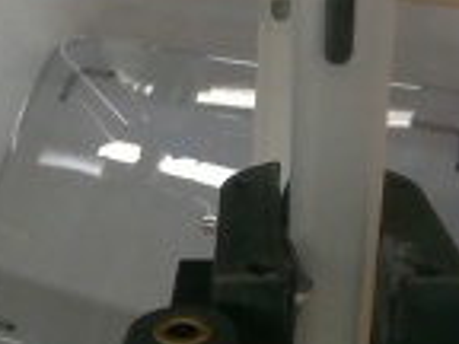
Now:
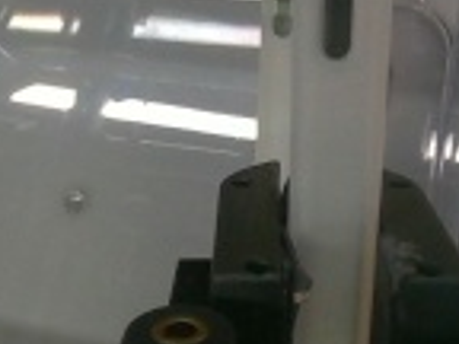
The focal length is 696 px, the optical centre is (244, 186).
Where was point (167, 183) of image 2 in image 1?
hidden
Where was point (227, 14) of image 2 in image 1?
hidden
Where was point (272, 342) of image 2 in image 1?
on the gripper
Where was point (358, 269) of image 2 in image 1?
on the gripper
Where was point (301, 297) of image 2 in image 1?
on the gripper
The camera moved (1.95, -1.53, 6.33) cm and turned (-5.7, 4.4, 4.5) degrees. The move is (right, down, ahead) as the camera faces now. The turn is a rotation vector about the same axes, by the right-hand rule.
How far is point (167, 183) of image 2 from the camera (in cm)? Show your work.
Same point in image 1: hidden, so can't triangulate
Depth by eye ≈ 22.6 cm
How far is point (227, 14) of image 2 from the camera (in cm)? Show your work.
Same point in image 1: hidden, so can't triangulate
Depth by eye ≈ 23.7 cm
